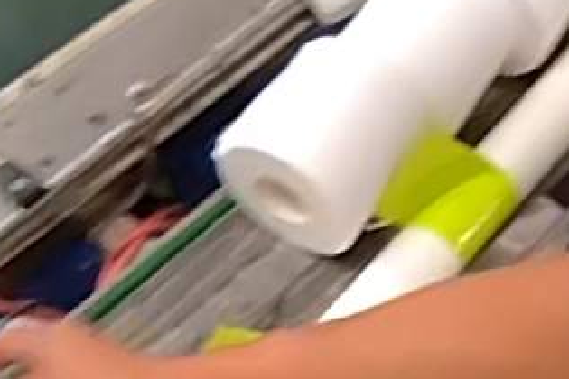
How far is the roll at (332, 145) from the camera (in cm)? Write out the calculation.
Edge pixels: (369, 52), (264, 230)
Physical span ≈ 13.8 cm
Span in pixels = √((369 - 264)² + (230 - 52)²) = 207 px
Focal length ≈ 1010 px
Distance = focal length · physical span / span in pixels = 1010 · 13.8 / 207 = 67.3 cm
